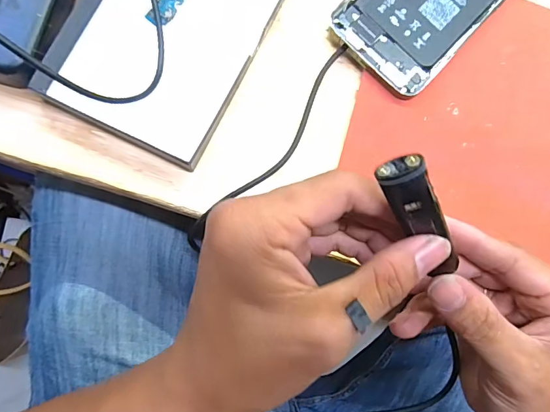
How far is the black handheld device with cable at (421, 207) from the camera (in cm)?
16.2
